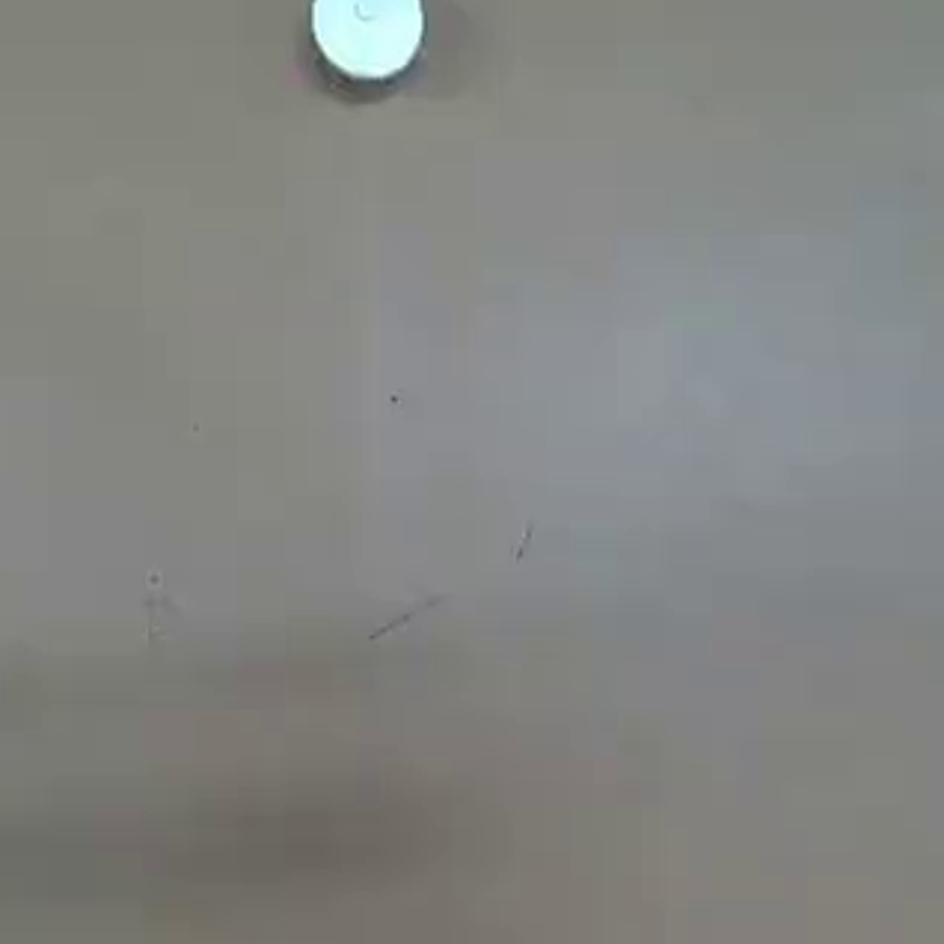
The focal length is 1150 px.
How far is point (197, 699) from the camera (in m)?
0.605
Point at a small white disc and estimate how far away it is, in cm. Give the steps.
Pixel: (366, 13)
Edges: (313, 20), (423, 20)
Apparent size = 423 − 313 = 110 px
Physical size ≈ 5.1 cm
Depth = focal length × physical size / apparent size = 1150 × 5.1 / 110 = 53.3 cm
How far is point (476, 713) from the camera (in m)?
0.604
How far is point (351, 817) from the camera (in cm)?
61.1
